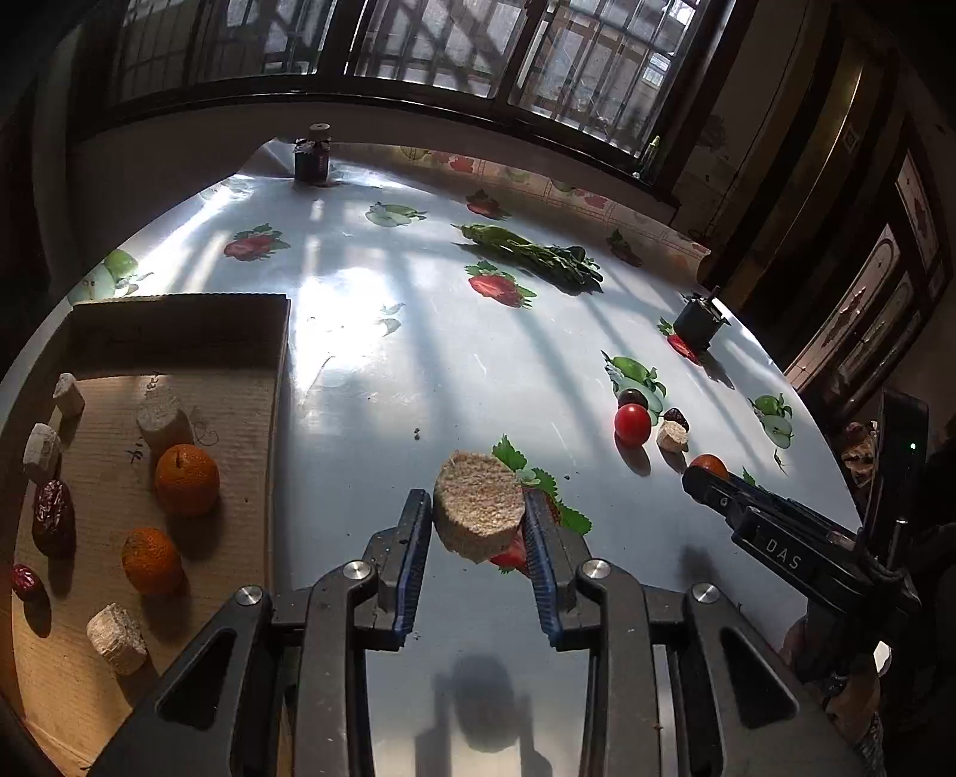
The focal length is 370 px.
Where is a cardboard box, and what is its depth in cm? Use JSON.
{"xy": [180, 335], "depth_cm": 19.0}
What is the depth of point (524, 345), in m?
0.306
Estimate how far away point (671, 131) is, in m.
0.933
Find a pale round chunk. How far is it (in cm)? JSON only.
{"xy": [478, 508], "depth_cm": 10.3}
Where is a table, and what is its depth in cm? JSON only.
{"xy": [454, 371], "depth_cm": 26.1}
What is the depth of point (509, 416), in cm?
24.8
